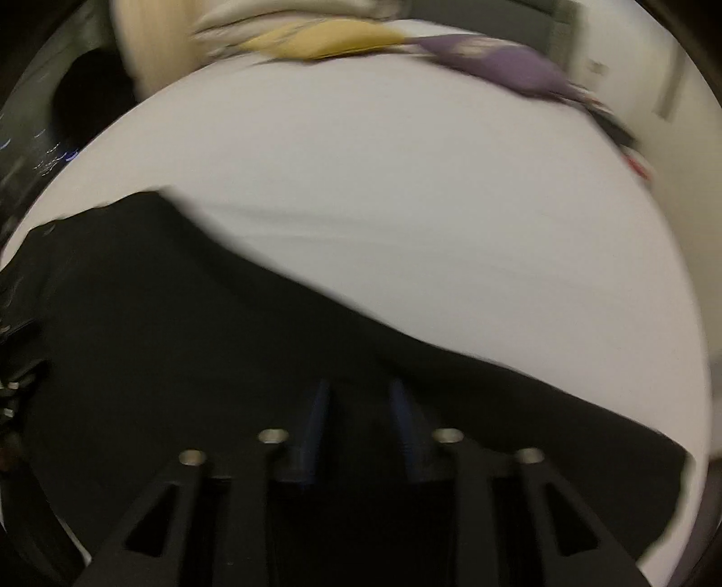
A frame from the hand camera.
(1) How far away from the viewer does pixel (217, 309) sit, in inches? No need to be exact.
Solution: 6 in, roughly.
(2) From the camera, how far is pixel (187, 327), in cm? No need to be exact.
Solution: It's 14 cm away.
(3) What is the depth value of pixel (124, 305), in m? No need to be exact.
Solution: Estimated at 0.14 m.
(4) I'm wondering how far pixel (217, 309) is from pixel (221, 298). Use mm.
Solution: About 7 mm.
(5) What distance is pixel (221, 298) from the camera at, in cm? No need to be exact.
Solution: About 15 cm from the camera.
